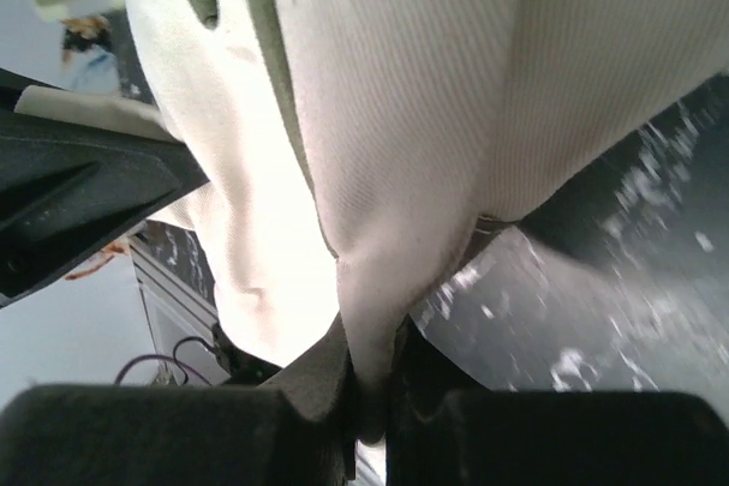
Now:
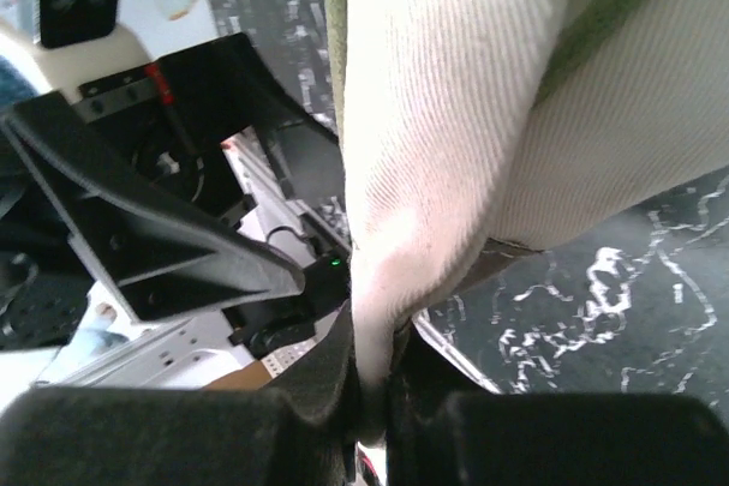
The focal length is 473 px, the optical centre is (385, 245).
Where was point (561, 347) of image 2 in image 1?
hidden
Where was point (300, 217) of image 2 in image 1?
[211, 327]
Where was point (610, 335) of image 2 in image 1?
hidden
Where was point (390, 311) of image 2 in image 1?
moved
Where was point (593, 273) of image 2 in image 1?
[557, 374]
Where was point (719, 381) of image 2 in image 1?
hidden
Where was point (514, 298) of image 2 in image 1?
hidden
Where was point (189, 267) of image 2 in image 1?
hidden
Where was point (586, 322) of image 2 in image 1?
hidden
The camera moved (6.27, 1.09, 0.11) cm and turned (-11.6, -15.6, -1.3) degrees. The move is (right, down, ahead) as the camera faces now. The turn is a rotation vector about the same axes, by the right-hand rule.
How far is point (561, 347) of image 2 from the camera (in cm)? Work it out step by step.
Match in image 1: hidden, so can't triangulate
Estimated depth ≈ 30.2 cm
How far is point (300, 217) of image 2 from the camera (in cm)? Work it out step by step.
Match in image 1: (211, 327)
Lens distortion: small
Without the rotation = (211, 327) rotated by (11.6, 15.6, 1.3) degrees = (348, 226)
Disparity in x = 348 - 300 = 48 px
Pixels from centre = 348 - 385 = -37 px
Depth = (focal length * move right - pixels from centre * move ahead) / disparity = (473 * 6.27 - (-37) * 0.11) / 48 = (2965.71 - (-4.07)) / 48 = 2969.78 / 48 = 61.9 cm
